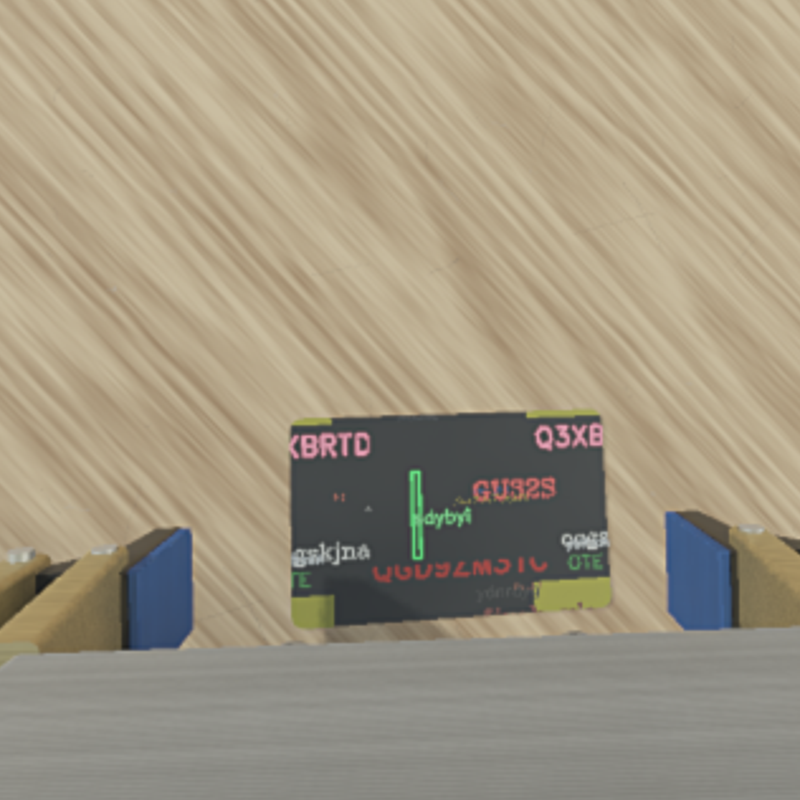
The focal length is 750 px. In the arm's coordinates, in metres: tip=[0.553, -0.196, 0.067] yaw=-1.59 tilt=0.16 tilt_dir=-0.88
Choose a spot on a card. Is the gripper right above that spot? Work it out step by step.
Card: at (446, 517)
Spot straight below the gripper: (413, 542)
Error right in the picture ≈ 0.009 m
Error up in the picture ≈ 0.006 m
Picture right, in the arm's axes = (cos(yaw), sin(yaw)) = (cos(-1.59), sin(-1.59)) = (-0.019, -1.000)
Picture up, in the arm's axes = (-sin(yaw), cos(yaw)) = (1.000, -0.019)
Move = error right * picture right + error up * picture up = 0.009 * (-0.019, -1.000) + 0.006 * (1.000, -0.019) = (0.006, -0.009) m
Target = tip + move = (0.553, -0.196) + (0.006, -0.009) = (0.559, -0.205) m
Length of the move = sqrt(0.006^2 + (-0.009)^2) = 0.011 m
Lined up (within 0.02 m)? 0.011 < 0.02, so yes
